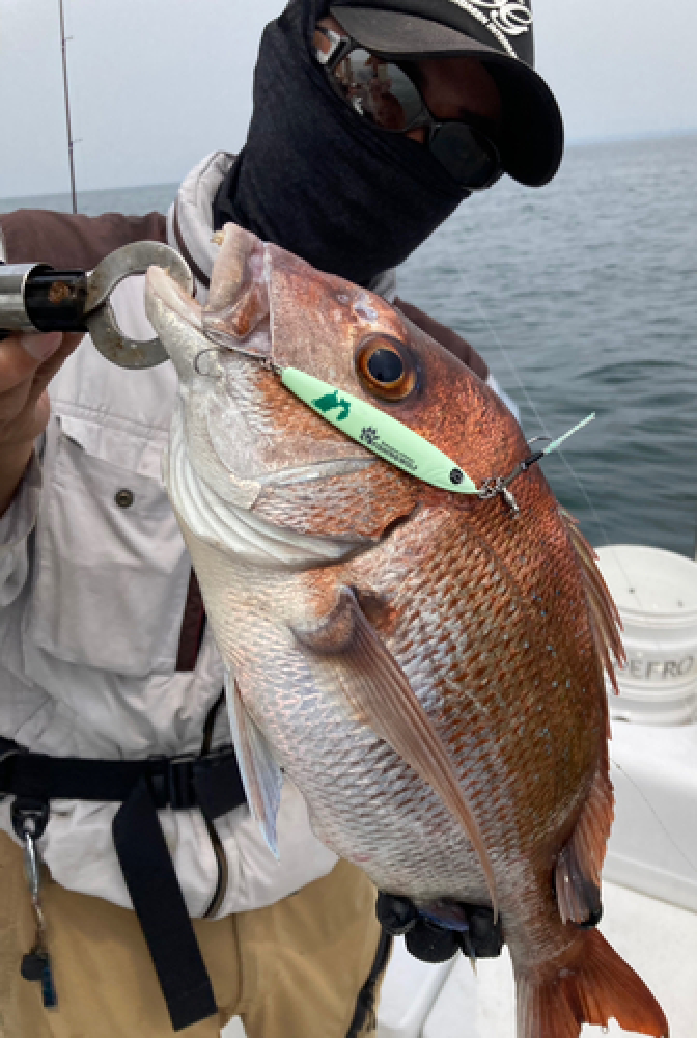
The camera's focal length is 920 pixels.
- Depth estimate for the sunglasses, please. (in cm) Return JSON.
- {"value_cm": 58.1}
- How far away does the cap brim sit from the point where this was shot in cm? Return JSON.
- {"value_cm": 55.5}
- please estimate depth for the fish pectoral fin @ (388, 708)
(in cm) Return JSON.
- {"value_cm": 39.5}
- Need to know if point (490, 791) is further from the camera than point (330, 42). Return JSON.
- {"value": false}
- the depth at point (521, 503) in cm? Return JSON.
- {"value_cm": 43.1}
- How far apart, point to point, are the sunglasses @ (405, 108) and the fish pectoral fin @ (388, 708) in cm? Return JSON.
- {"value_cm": 38.9}
